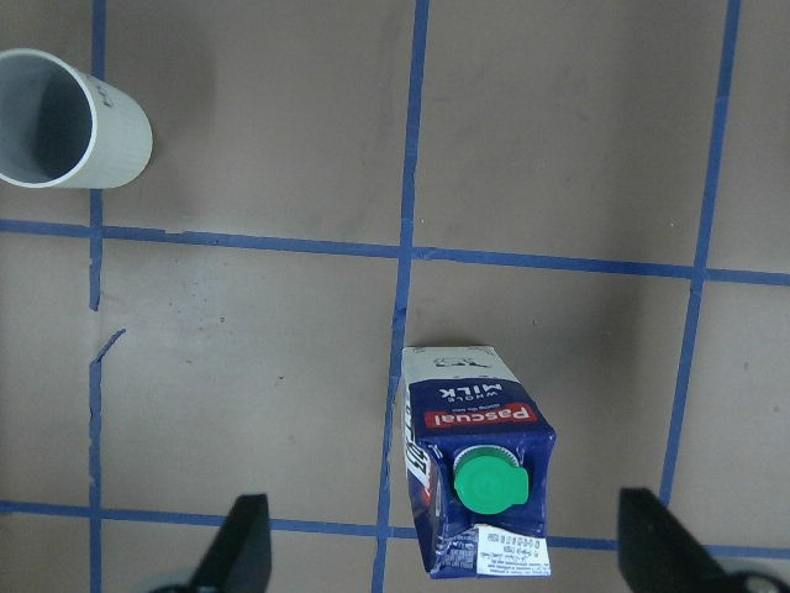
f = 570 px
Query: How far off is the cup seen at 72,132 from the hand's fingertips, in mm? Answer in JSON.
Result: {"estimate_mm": 426}
